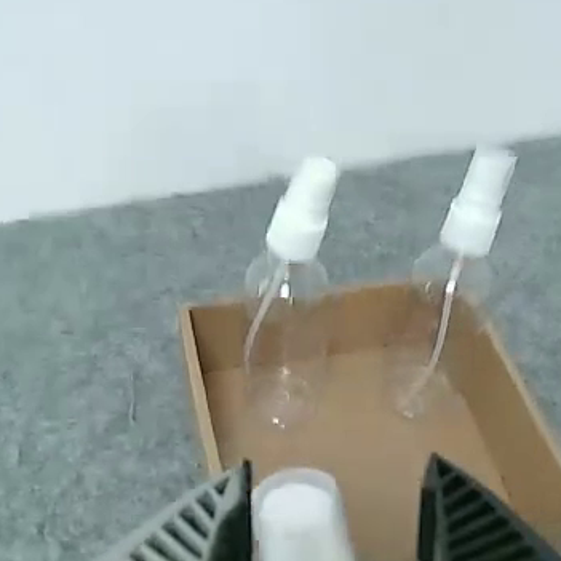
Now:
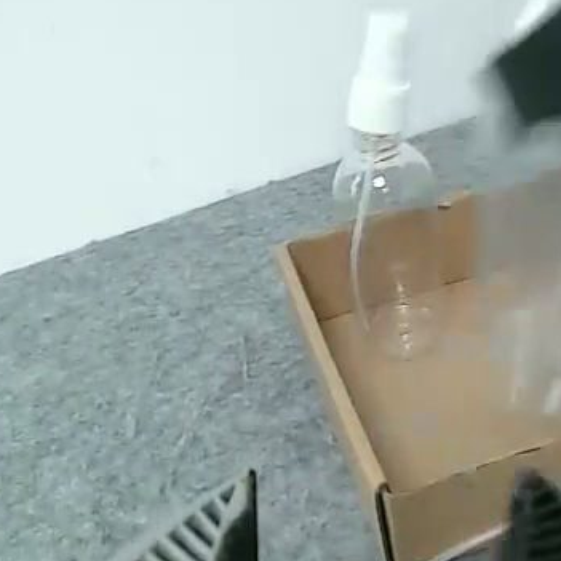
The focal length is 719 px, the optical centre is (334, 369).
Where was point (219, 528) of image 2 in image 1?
on the gripper
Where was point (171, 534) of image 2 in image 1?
on the gripper
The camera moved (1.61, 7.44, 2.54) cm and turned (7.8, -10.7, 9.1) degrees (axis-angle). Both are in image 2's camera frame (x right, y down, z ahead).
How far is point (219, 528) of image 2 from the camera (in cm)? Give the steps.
Same point in image 1: it moves with the camera, so can't triangulate
Estimated depth ≈ 10.9 cm
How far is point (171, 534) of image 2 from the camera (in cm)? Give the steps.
Same point in image 1: it moves with the camera, so can't triangulate
Estimated depth ≈ 10.6 cm
